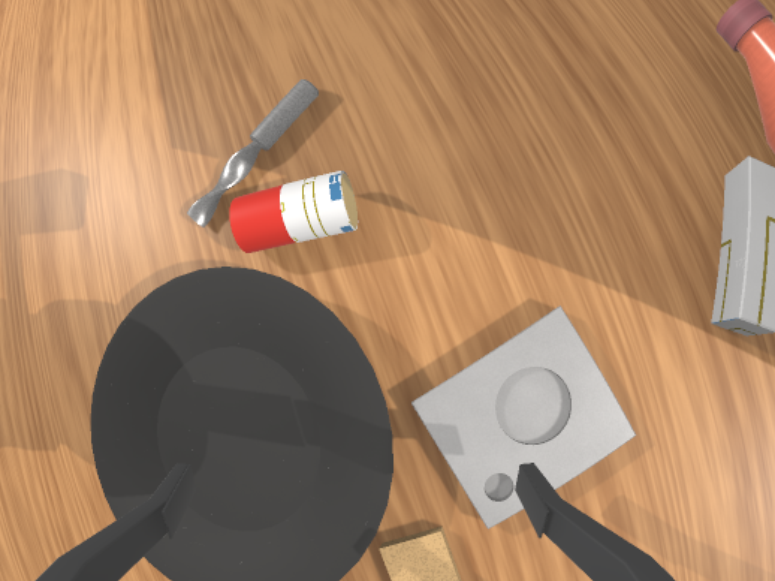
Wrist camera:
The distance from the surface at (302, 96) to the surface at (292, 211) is 6.7 centimeters.
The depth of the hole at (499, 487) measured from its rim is 0.5 centimeters.
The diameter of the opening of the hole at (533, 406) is 3.0 centimeters.
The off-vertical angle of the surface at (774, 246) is 90°.
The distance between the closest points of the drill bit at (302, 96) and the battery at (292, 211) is 1.4 centimeters.
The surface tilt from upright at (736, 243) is 0°.
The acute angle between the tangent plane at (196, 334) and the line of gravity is 63°.
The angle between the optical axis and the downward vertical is 14°.
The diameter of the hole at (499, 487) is 1.2 centimeters.
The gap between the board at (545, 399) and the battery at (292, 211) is 7.1 centimeters.
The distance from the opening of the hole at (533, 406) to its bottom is 0.3 centimeters.
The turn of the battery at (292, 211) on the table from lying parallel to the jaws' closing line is 7°.
